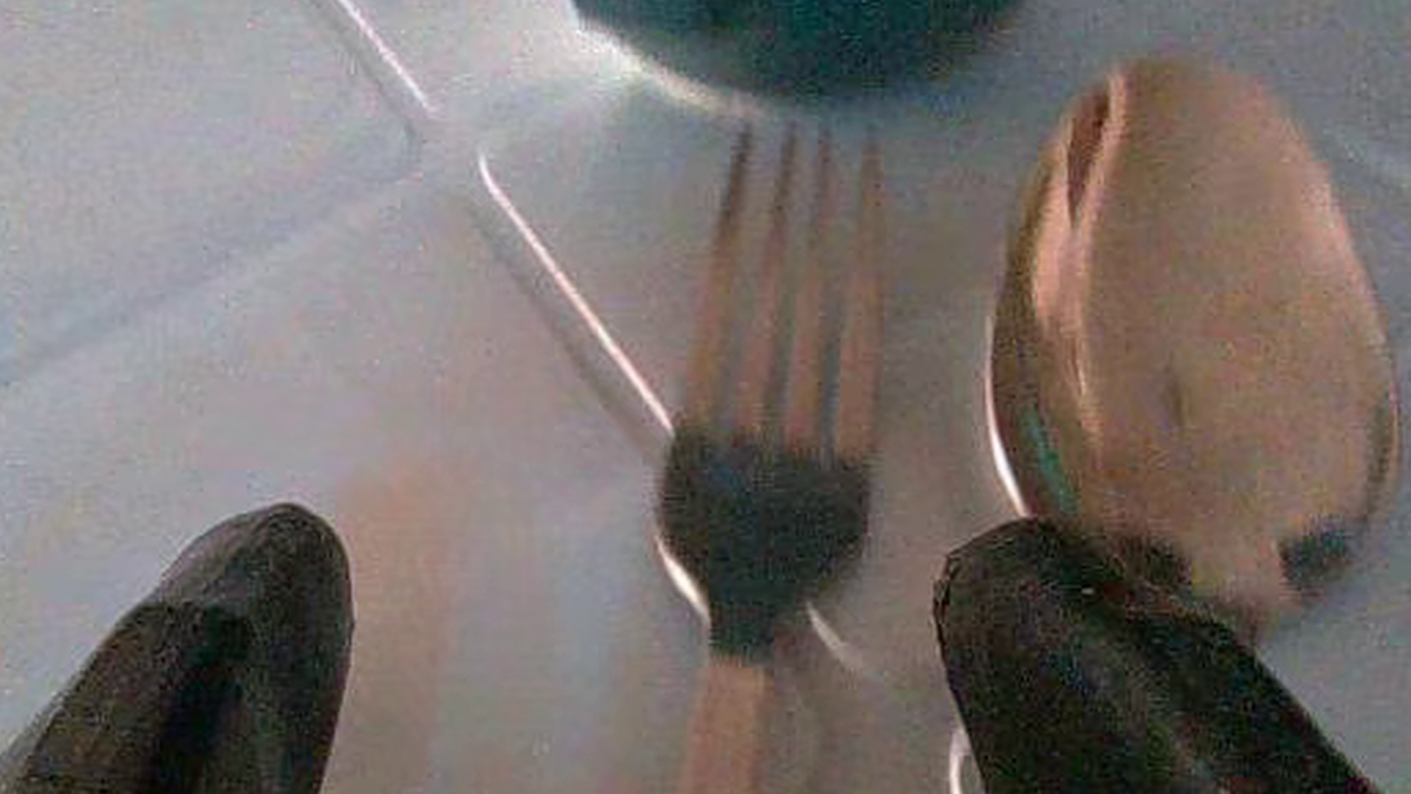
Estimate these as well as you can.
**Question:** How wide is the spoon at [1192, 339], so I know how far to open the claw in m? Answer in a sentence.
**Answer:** It's about 0.041 metres across.

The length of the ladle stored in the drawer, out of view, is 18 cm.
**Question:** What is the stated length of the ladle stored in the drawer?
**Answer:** 18 cm

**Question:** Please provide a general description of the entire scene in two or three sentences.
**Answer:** A fork and a spoon with a coppery sheen lie on a pale grey surface marked by bright, raised-looking lines. Two dark gripper fingers enter from the lower corners, and the right one overlaps the lower part of the spoon. Part of a dark teal, rounded object is visible at the top edge.

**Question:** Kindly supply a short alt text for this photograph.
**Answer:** A robotic gripper is positioned over a fork and a spoon on a pale grey surface.

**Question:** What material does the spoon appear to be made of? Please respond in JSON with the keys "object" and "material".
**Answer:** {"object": "spoon", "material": "metal"}

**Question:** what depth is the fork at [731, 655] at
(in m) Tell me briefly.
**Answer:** Depth: 0.106 metres.

